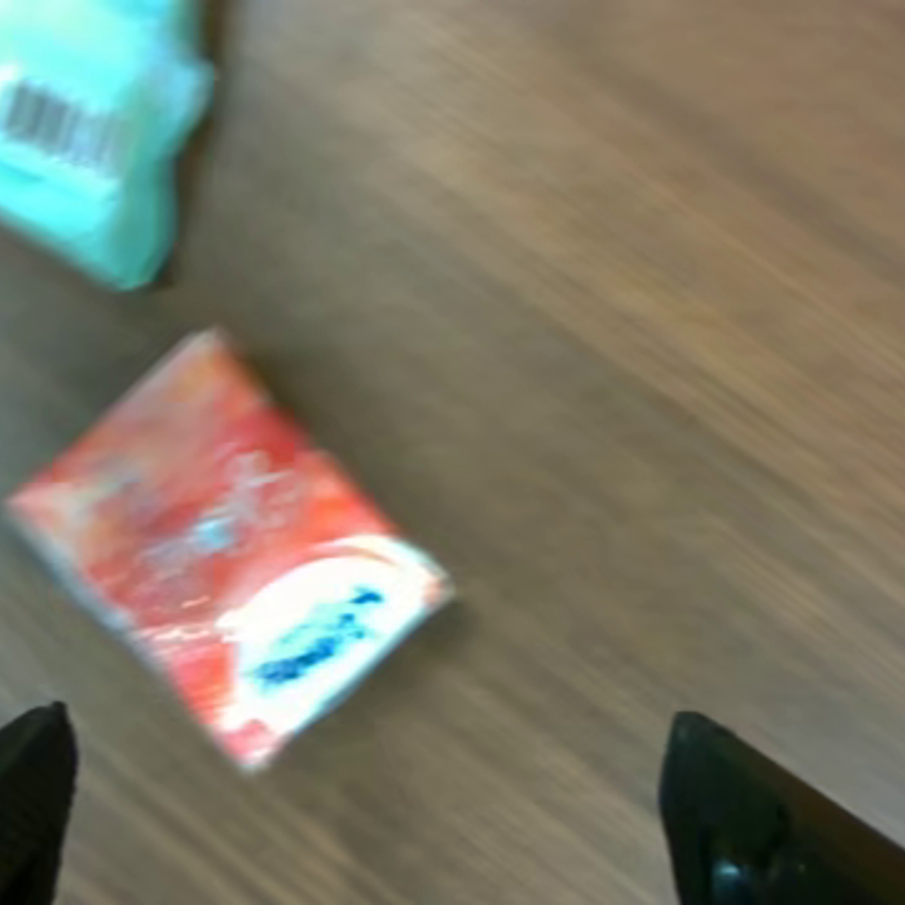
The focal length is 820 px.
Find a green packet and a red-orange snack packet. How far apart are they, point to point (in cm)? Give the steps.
Green packet: pixel (26, 101), depth ≈ 16.5 cm
Red-orange snack packet: pixel (209, 529), depth ≈ 15.6 cm
Gap across the image ≈ 9.4 cm
Depth gap = 16.5 - 15.6 = 0.9 cm
Straight-line distance = sqrt(gap across the image^2 + depth gap^2) = sqrt(9.4^2 + 0.9^2) = 9.4 cm
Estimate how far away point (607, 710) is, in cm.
18.1
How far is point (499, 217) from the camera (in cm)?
18.9
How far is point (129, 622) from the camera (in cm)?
15.7
